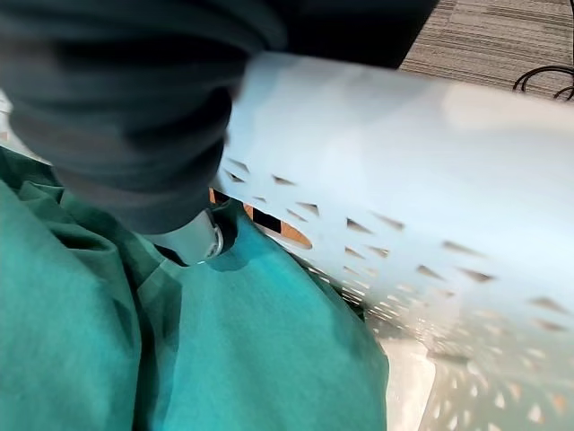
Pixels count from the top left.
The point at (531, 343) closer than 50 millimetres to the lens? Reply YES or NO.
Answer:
NO
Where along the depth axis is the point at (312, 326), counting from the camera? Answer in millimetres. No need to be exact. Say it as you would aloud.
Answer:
One hundred eighteen millimetres
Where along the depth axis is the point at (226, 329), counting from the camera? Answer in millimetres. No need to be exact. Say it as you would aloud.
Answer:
One hundred fourteen millimetres
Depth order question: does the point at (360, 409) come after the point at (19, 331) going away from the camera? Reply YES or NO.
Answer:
YES
